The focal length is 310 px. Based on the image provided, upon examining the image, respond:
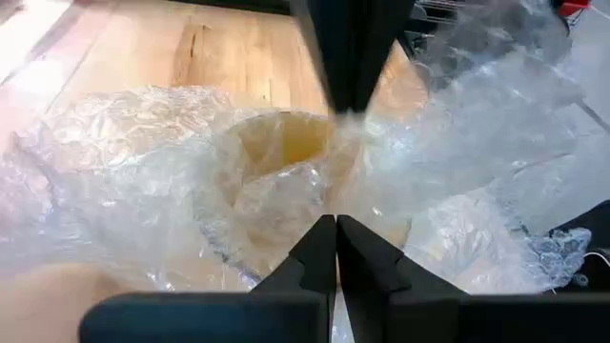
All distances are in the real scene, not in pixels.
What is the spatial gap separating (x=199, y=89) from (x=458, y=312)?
323 millimetres

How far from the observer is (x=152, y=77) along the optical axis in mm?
324

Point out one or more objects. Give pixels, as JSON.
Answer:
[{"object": "pale mug", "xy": [285, 143]}]

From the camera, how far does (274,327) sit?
0.035 metres

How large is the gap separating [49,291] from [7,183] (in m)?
0.087

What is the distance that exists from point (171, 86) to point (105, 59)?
83 millimetres

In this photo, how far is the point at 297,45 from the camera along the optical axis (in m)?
0.429

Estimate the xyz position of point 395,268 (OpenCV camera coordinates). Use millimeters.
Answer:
(19, 20, 67)

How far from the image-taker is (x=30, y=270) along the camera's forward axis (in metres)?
0.187

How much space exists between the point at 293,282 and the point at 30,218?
22.4 cm

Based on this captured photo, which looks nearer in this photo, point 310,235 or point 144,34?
point 310,235

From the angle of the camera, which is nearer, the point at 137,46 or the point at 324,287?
the point at 324,287

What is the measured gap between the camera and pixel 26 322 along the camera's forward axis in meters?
0.169

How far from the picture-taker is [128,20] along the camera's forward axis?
1.281 feet

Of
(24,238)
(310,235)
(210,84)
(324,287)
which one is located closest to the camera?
(324,287)

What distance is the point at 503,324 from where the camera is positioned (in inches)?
1.39

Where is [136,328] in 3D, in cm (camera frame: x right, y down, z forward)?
(-2.0, 1.8, 3.6)

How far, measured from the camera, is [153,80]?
0.321 metres
